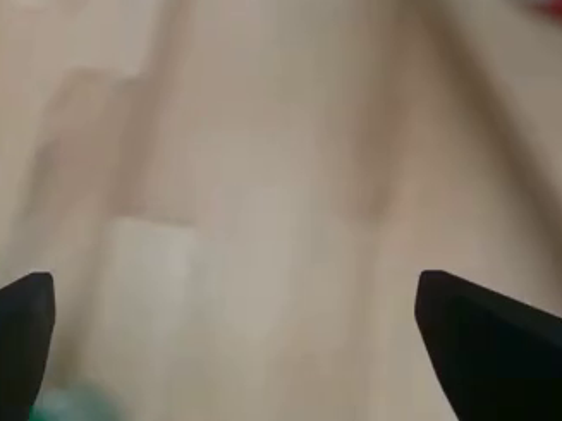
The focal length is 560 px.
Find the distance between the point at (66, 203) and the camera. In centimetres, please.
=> Around 27.3 cm.
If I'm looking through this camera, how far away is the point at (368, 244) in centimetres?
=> Around 28.3 cm.
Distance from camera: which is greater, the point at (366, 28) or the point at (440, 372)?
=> The point at (366, 28).
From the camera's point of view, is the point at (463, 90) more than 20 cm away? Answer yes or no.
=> Yes.
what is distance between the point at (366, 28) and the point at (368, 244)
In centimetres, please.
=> Around 12.1 cm.
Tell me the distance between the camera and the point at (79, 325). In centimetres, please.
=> Around 25.9 cm.
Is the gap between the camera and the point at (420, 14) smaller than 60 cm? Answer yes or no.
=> Yes.
